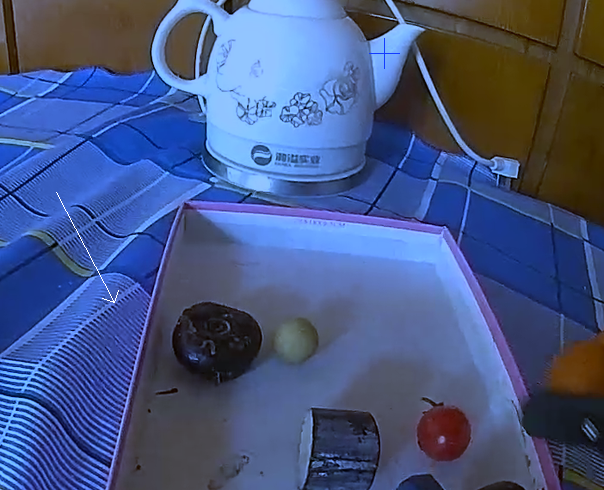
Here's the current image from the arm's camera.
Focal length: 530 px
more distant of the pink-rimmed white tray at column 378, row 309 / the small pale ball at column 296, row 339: the pink-rimmed white tray
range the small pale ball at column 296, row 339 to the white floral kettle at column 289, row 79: 0.225 metres
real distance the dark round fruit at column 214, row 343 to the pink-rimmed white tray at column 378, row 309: 0.120 metres
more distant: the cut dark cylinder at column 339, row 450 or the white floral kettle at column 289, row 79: the white floral kettle
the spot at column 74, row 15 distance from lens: 0.668 metres
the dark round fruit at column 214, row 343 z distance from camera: 0.245 metres
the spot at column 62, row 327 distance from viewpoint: 0.259 metres
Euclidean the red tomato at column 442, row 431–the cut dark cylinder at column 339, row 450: 0.060 metres
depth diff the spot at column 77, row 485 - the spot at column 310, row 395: -0.066 metres
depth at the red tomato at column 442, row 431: 0.225 metres
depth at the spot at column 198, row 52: 0.625 metres
